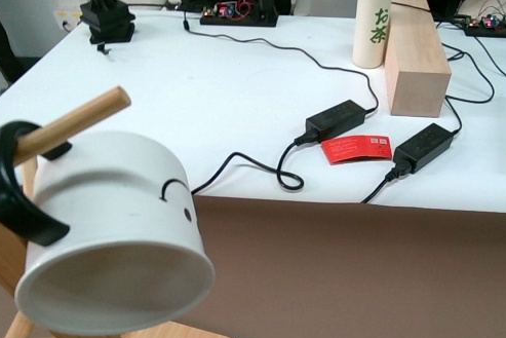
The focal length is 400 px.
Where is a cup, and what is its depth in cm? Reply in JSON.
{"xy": [129, 268], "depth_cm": 23.7}
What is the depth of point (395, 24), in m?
0.81
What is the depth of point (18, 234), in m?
0.17
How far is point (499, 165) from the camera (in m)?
0.66
